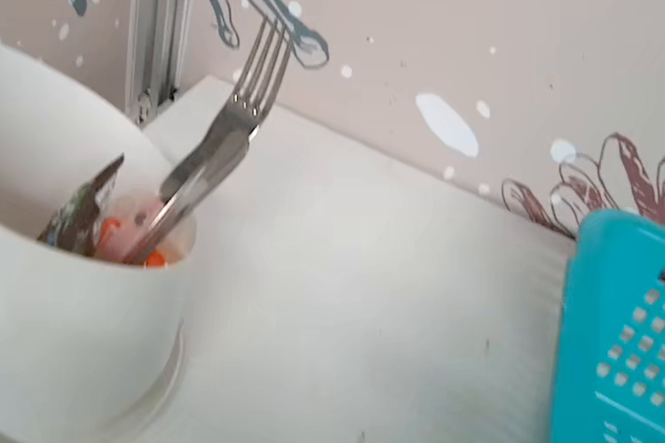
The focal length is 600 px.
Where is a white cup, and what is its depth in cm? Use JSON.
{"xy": [51, 283], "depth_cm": 20.7}
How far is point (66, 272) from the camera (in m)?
0.20
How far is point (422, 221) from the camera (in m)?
0.48
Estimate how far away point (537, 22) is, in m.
0.44
